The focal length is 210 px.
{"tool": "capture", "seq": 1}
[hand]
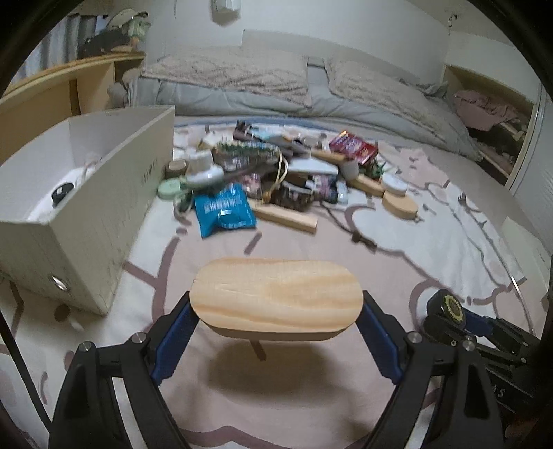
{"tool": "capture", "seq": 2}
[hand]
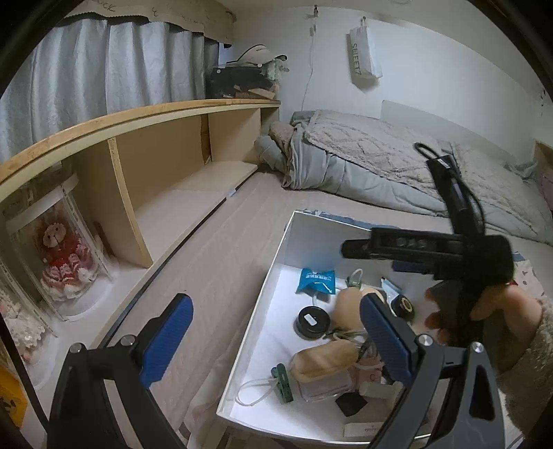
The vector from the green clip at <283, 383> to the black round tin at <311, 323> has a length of 101 mm.
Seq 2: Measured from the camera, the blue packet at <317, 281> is 354 mm away.
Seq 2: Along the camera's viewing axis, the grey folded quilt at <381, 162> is 698 mm out.
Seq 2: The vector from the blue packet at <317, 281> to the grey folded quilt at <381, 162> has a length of 594 mm.
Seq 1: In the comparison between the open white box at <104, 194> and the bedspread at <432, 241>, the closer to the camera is the open white box.
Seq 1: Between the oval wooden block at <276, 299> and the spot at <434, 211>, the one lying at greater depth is the spot at <434, 211>.
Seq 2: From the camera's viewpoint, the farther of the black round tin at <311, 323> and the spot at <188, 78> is the spot at <188, 78>.
